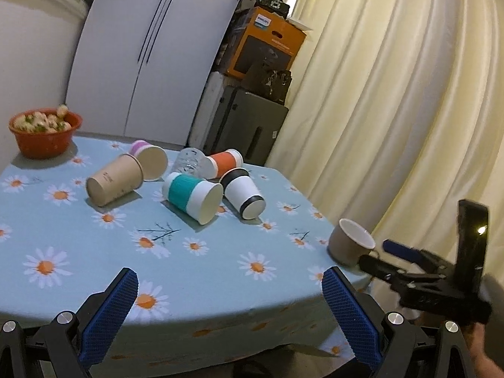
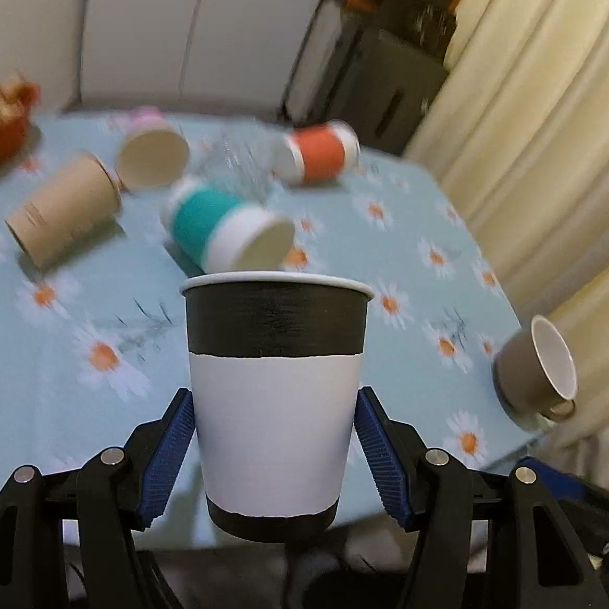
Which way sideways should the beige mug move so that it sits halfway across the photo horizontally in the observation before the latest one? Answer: Left
